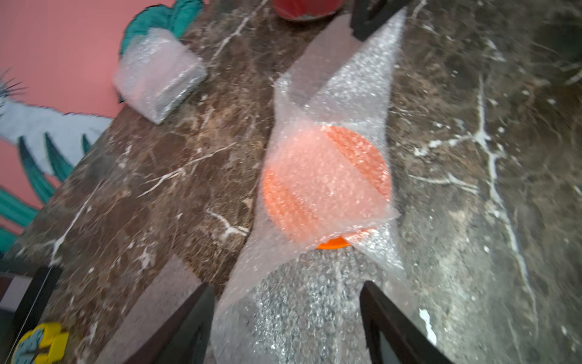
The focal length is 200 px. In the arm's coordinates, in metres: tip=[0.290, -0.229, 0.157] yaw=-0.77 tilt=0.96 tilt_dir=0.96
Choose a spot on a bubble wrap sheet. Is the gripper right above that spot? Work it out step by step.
Bubble wrap sheet: at (288, 315)
Going straight down, the gripper lands at: (315, 290)
Error right in the picture ≈ -0.031 m
Error up in the picture ≈ -0.023 m
Picture right, in the arm's axes = (cos(yaw), sin(yaw)) = (cos(-0.77), sin(-0.77)) = (0.718, -0.696)
Picture up, in the arm's axes = (-sin(yaw), cos(yaw)) = (0.696, 0.718)
Move = error right × picture right + error up × picture up = -0.031 × (0.718, -0.696) + (-0.023) × (0.696, 0.718) = (-0.038, 0.005) m
Target = tip + move = (0.290, -0.229) + (-0.038, 0.005) = (0.252, -0.224) m
Distance to move = √((-0.038)² + 0.005²) = 0.038 m
Lined up (within 0.02 m)? 0.038 ≥ 0.02, so no
